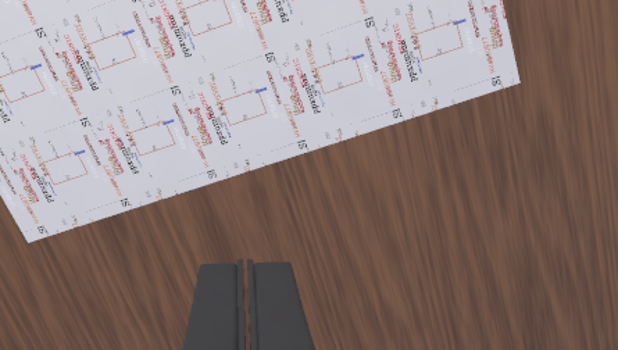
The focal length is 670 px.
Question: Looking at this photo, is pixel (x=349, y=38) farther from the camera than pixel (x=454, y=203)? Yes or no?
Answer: no

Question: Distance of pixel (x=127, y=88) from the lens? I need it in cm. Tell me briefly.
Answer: Along the camera's viewing axis, pixel (x=127, y=88) is 35.4 centimeters out.

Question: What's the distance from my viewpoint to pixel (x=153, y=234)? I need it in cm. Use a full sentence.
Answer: Relative to the camera, pixel (x=153, y=234) sits at a depth of 39.8 centimeters.

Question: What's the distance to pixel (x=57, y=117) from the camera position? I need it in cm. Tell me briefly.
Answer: Pixel (x=57, y=117) is at a depth of 35.7 centimeters.

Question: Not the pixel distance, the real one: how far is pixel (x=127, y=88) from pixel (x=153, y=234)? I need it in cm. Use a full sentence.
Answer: Measured point to point, pixel (x=127, y=88) and pixel (x=153, y=234) are 9.4 centimeters apart.

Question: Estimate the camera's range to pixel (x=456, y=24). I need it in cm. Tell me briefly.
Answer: The camera depth at pixel (x=456, y=24) is 35.5 centimeters.

